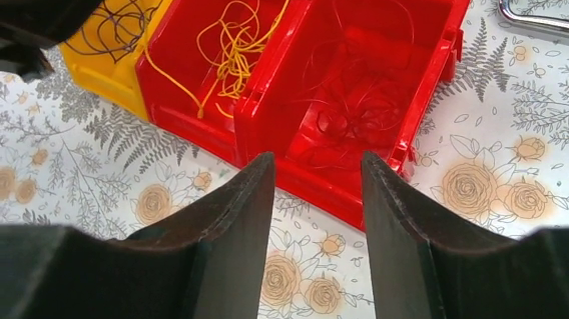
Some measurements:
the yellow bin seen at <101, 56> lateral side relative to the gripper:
left
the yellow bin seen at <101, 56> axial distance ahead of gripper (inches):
9.2
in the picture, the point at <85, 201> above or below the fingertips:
below
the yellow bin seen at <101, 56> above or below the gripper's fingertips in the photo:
above
